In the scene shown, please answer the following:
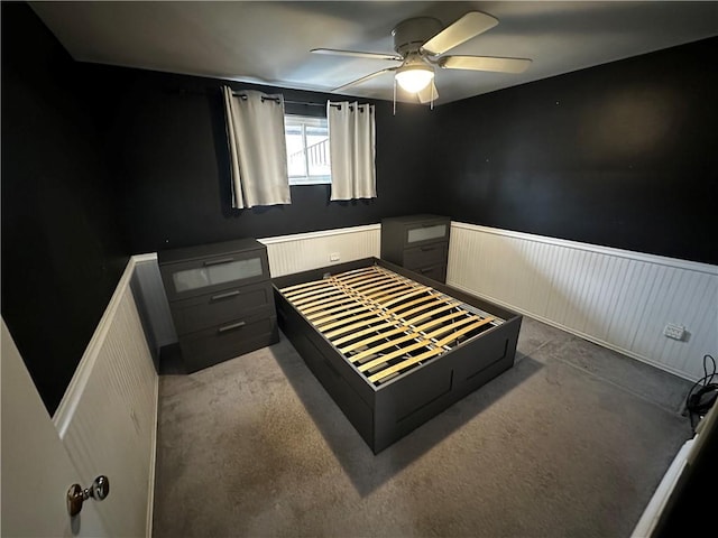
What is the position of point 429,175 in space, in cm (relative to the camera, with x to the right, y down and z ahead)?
(91, -122, 383)

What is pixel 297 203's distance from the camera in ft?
10.0

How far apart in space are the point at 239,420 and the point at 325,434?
1.91ft

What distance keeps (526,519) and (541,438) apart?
512 mm

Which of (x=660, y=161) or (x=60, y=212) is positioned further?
(x=660, y=161)

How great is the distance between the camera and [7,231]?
770 millimetres

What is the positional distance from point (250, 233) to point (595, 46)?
2969mm

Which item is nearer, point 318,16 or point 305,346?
point 318,16

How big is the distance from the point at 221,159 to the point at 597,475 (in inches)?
132

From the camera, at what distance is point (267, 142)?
104 inches

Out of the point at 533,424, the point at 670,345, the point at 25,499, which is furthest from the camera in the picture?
the point at 670,345

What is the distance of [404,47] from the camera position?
1583 millimetres

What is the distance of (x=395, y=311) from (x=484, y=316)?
28.4 inches

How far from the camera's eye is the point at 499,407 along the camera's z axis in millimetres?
1943

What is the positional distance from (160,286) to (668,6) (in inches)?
144

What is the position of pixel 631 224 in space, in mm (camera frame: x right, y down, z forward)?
(2113, -344, 2277)

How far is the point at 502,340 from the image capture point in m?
2.09

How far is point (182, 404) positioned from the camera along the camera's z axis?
2.03 meters

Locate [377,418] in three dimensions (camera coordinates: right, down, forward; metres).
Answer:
(0.10, 0.80, 1.56)

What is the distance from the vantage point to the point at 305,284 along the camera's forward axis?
3072 millimetres

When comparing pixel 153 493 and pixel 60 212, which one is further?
pixel 153 493

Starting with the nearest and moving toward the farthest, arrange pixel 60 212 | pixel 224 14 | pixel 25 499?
pixel 25 499, pixel 60 212, pixel 224 14

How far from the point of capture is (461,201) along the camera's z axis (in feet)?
11.6
